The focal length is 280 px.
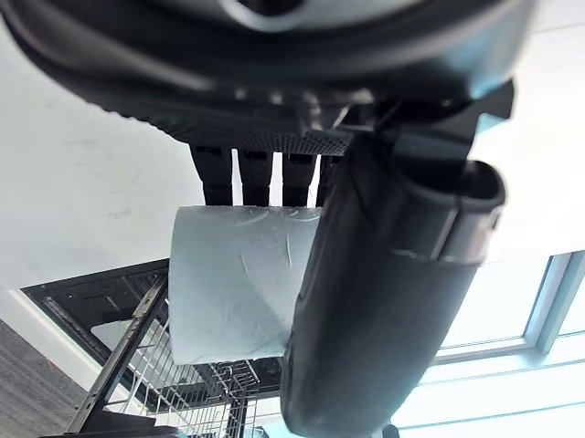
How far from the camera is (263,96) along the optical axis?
5.1 centimetres

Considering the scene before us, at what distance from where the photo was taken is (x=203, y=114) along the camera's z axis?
6.3 centimetres

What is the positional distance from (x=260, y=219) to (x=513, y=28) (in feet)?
0.272

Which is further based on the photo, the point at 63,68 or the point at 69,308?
the point at 69,308

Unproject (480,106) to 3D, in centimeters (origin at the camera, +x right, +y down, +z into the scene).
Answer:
(3.1, -2.1, 4.8)

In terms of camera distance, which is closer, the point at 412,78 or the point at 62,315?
the point at 412,78

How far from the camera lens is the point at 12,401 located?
83.3cm

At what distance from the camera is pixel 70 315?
2.031 ft

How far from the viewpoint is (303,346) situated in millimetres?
67

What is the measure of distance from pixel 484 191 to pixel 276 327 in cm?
7.3

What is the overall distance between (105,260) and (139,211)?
149 millimetres

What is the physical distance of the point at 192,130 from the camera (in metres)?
0.073

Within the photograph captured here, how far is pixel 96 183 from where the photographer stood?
1.366 feet

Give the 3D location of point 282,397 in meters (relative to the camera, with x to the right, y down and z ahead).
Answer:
(-0.006, 0.049, 0.081)

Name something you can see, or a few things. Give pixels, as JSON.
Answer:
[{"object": "pale cylinder", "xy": [236, 284]}]

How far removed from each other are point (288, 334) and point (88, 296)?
654 millimetres

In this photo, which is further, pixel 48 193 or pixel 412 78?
pixel 48 193

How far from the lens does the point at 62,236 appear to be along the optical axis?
0.484 meters
